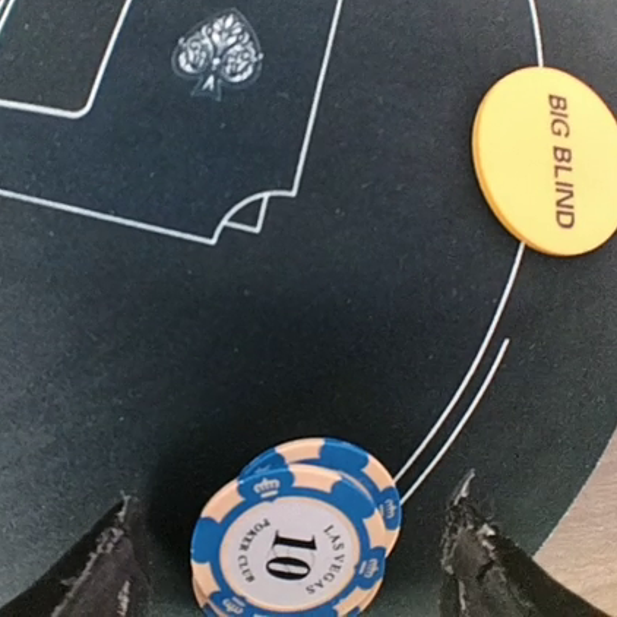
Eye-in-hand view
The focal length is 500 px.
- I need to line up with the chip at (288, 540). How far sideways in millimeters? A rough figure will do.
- 1 mm left.
